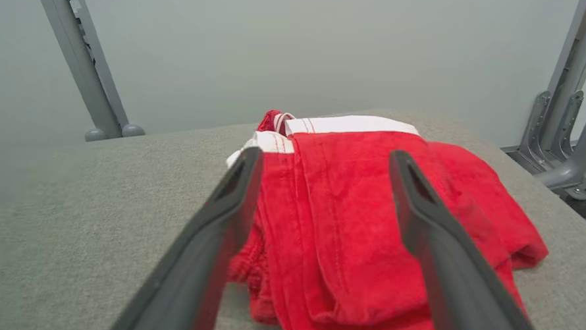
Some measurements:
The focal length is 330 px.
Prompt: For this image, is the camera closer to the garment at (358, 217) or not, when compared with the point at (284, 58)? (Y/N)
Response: Y.

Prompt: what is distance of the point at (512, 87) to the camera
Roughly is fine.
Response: 71 centimeters.

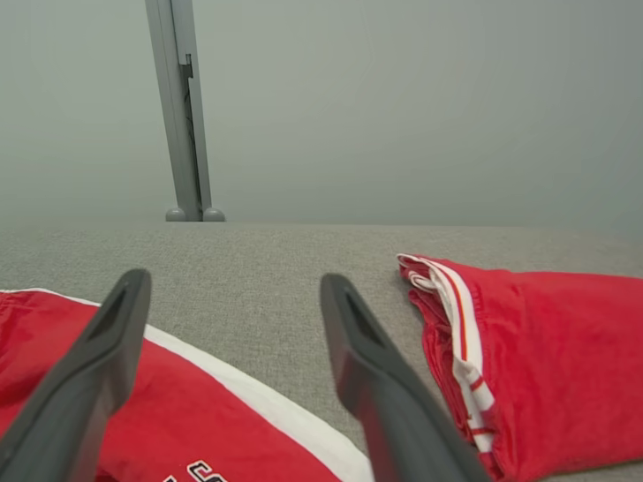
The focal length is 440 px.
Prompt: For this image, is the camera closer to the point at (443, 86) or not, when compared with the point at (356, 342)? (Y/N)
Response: N.

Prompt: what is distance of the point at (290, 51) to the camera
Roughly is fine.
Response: 64 centimeters.

